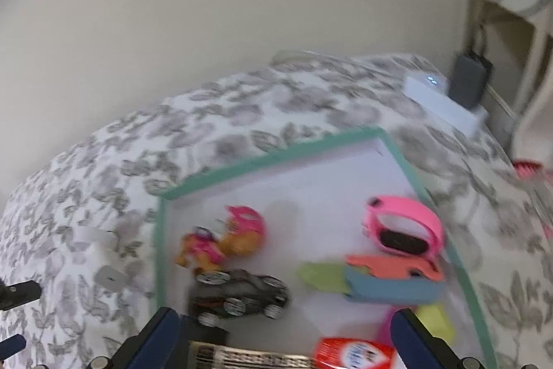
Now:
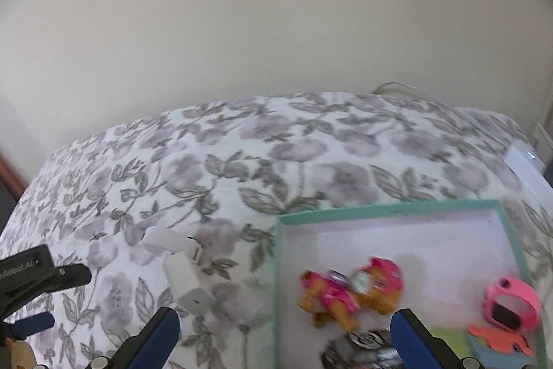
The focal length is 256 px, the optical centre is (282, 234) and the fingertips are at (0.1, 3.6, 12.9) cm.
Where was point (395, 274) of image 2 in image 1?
[251, 217]
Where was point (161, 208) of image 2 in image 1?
[91, 214]
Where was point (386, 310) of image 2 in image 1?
[245, 252]
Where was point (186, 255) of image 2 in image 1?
[100, 245]
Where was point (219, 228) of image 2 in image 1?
[130, 218]
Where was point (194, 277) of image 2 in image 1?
[105, 260]
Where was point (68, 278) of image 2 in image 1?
[21, 293]
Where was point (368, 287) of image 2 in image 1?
[224, 234]
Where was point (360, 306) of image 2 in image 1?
[223, 253]
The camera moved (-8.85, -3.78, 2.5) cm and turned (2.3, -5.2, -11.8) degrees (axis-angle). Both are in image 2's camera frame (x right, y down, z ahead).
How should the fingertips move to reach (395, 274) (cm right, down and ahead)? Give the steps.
Same point in image 1: (251, 217)
Lens distortion: too large to triangulate
Depth by eye: about 17.1 cm
Right of the camera: about 8.2 cm
Down from the camera: about 2.9 cm
Offset = (right, down, depth) - fingertips = (8.2, 2.9, 17.1) - (0.1, 3.6, 12.9) = (8.1, -0.7, 4.2) cm
Between the fingers? no
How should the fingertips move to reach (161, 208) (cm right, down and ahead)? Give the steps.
Same point in image 1: (91, 214)
Lens distortion: too large to triangulate
Depth by eye: about 29.9 cm
Right of the camera: about -15.5 cm
Down from the camera: about -3.4 cm
Offset = (right, down, depth) - fingertips = (-15.5, -3.4, 29.9) - (0.1, 3.6, 12.9) = (-15.6, -7.0, 17.0) cm
Between the fingers? no
